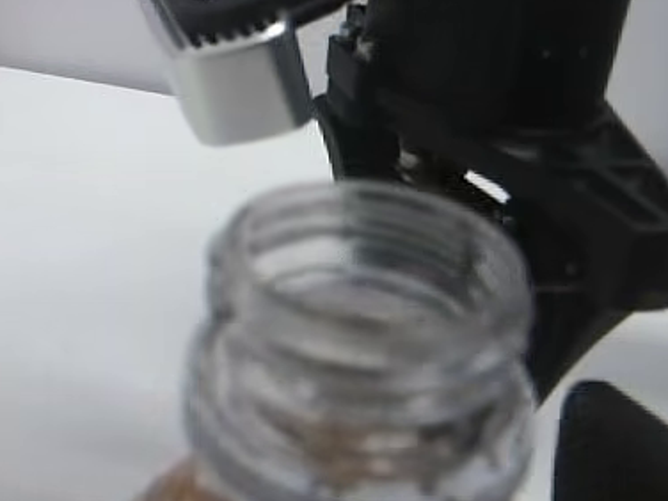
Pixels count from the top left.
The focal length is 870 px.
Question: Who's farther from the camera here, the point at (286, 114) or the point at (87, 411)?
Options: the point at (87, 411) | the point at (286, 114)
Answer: the point at (87, 411)

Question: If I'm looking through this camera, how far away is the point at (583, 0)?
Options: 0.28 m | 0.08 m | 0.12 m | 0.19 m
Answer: 0.19 m

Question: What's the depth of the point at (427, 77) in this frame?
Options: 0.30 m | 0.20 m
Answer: 0.20 m

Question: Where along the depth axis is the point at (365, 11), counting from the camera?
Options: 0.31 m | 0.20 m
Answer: 0.20 m

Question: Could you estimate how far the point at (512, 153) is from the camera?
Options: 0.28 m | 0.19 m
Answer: 0.19 m

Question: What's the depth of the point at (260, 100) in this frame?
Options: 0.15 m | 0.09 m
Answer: 0.15 m

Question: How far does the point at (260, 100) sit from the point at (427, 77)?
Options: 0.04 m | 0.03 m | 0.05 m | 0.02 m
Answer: 0.05 m

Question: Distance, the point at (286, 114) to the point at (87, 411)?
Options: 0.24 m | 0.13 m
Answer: 0.24 m

